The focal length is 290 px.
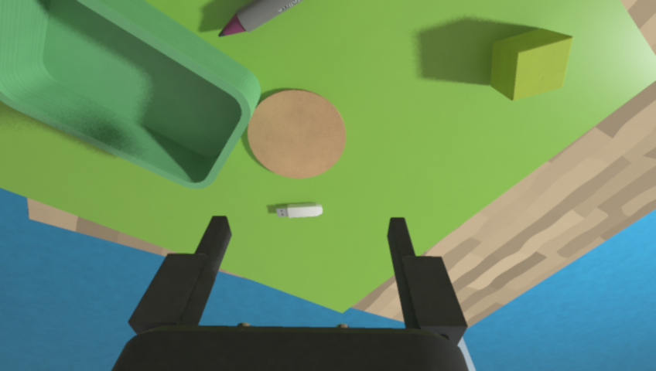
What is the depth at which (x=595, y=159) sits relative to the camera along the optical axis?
29.1 centimetres

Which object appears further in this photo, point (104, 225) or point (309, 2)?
point (104, 225)

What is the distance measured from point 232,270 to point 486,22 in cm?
37.3

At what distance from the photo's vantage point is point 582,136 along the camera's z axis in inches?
10.81

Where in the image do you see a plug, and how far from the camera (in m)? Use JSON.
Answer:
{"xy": [299, 210], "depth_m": 0.310}

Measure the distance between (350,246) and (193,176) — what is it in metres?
0.198

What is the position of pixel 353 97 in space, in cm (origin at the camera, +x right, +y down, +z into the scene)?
(2.2, -7.4, 24.6)

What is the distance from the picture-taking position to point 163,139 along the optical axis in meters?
0.254

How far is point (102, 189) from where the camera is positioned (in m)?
0.296

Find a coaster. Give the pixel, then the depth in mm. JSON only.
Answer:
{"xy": [296, 133], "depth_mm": 260}

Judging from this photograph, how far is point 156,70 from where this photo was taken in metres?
0.225

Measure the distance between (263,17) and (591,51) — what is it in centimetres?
25.4

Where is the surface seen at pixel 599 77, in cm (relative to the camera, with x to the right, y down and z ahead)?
(22.6, -9.0, 24.1)

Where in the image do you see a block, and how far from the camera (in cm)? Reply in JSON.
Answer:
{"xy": [530, 62], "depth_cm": 19.9}

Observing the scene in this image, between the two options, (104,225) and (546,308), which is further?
(546,308)

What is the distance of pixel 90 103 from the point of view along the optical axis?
0.232 m

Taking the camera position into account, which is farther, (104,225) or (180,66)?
(104,225)

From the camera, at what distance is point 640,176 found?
1.003 feet

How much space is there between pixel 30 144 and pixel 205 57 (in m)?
0.204

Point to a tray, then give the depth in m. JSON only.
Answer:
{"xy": [126, 83], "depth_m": 0.230}

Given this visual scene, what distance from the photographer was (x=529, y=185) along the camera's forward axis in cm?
30.8
